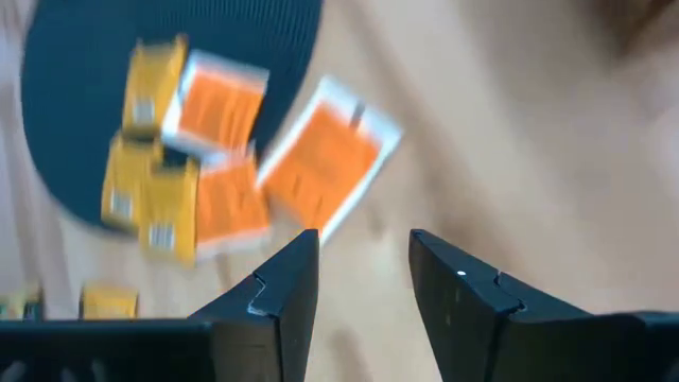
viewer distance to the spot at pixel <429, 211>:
197 millimeters
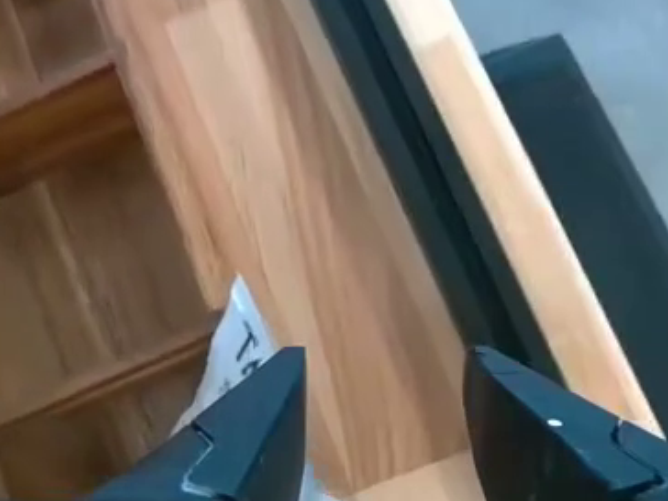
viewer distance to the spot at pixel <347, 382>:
184 millimeters
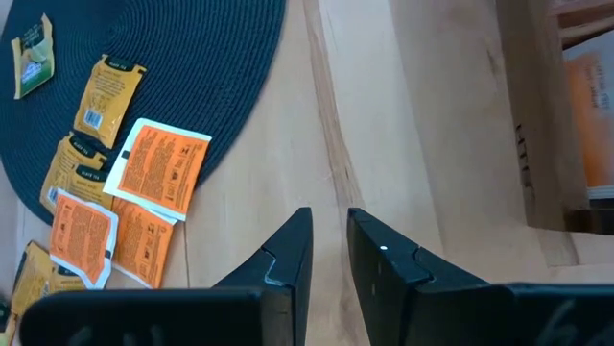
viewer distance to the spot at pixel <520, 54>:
145 millimeters
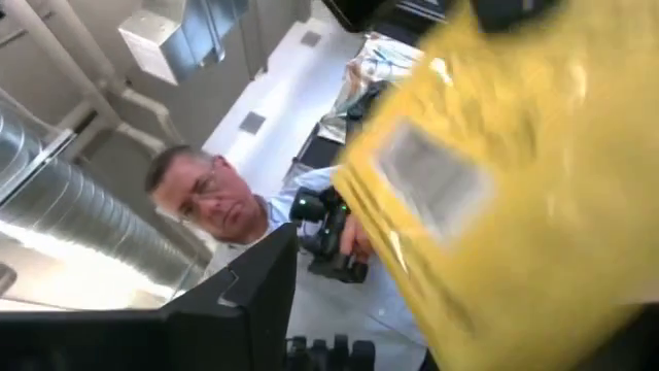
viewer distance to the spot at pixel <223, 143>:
3622 millimeters
